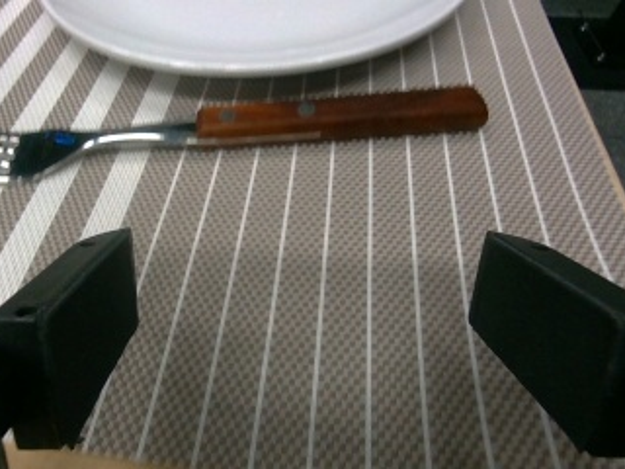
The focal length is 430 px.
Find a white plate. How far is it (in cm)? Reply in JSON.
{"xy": [211, 38], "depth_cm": 17.6}
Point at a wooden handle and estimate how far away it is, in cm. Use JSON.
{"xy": [426, 112], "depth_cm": 14.1}
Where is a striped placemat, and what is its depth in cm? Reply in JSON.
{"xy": [305, 360], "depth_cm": 10.6}
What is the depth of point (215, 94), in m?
0.164
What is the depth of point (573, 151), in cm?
14.2
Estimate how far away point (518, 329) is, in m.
0.079
